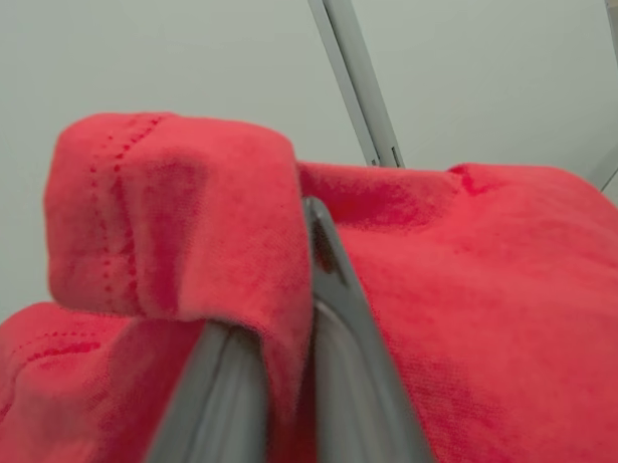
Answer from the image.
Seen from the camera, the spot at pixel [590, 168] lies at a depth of 125 centimetres.
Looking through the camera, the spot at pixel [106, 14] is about 48 centimetres away.
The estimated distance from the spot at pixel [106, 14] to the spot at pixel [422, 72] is 54 centimetres.
